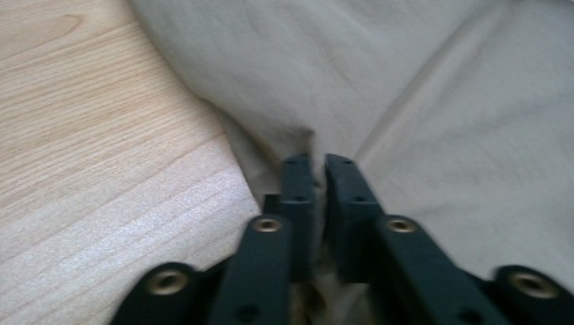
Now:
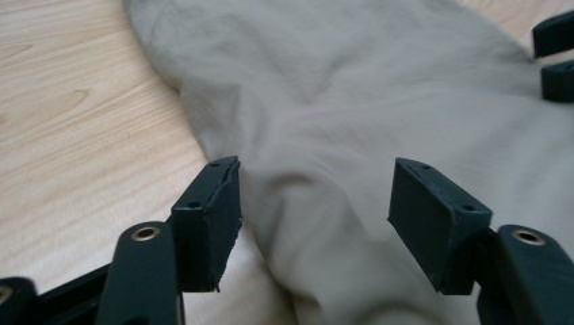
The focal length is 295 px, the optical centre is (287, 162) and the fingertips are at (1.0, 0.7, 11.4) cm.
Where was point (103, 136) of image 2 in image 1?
[105, 71]
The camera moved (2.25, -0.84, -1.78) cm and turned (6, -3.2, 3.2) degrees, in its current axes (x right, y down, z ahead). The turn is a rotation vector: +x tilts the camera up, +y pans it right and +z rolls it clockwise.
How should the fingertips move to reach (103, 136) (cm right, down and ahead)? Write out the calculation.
Match in image 1: (105, 71)
Lens distortion: small
With the camera's turn undone = (105, 71) rotated by (-6, 3.2, -3.2) degrees = (127, 115)
Disparity in x = 127 − 103 = 24 px
Pixels from centre = 127 − 287 = -160 px
Depth = (focal length × move right − pixels from centre × move ahead) / disparity = (295 × 2.25 − (-160) × (-1.78)) / 24 = (663.75 − 284.8) / 24 = 378.95 / 24 = 15.8 cm
Right of the camera = (x − centre x) × depth / focal length = (103 − 287) × 15.8 / 295 = -9.9 cm
Down from the camera = (y − centre y) × depth / focal length = (136 − 162) × 15.8 / 295 = -1.4 cm
Offset = (right, down, depth) − fingertips = (-9.9, -1.4, 15.8) − (1.0, 0.7, 11.4) = (-10.9, -2.1, 4.4) cm
Between the fingers? no
